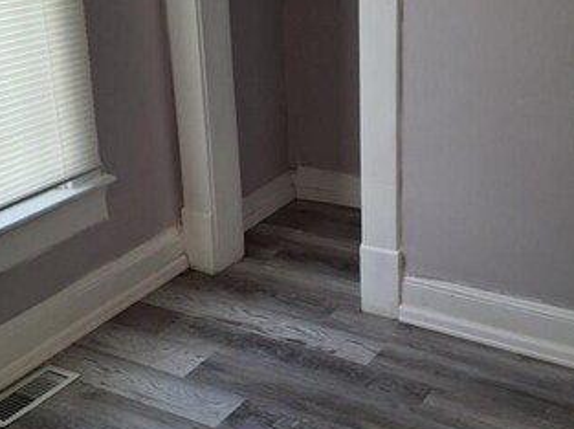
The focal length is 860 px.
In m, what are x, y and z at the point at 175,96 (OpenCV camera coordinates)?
(-0.40, -0.42, 3.09)

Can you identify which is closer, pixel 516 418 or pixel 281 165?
pixel 516 418

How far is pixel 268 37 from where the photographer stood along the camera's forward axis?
3686 millimetres

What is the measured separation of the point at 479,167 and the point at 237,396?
3.21 feet

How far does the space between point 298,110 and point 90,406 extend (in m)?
1.78

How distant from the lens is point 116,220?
2.98 m

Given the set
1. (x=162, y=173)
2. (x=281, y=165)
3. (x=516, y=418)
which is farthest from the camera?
(x=281, y=165)

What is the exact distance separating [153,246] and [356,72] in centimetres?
116

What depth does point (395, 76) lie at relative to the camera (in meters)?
2.59

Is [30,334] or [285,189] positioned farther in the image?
[285,189]

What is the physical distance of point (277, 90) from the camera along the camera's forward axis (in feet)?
12.5

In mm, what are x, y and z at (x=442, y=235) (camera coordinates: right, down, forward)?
(493, 66, 2711)

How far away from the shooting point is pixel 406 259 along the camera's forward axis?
9.24ft

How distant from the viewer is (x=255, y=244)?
139 inches

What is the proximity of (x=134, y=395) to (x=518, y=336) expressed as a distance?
1.17 metres

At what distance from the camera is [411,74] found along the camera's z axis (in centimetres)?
258

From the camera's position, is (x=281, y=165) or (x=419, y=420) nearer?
(x=419, y=420)

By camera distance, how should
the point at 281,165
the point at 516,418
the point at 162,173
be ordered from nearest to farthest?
the point at 516,418, the point at 162,173, the point at 281,165

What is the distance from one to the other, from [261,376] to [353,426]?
1.20 ft

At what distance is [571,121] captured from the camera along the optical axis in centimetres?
236

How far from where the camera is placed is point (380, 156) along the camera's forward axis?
2728 millimetres

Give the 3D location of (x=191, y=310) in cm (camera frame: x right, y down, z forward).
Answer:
(-33, 33, 303)

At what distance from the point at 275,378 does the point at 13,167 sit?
3.23 feet
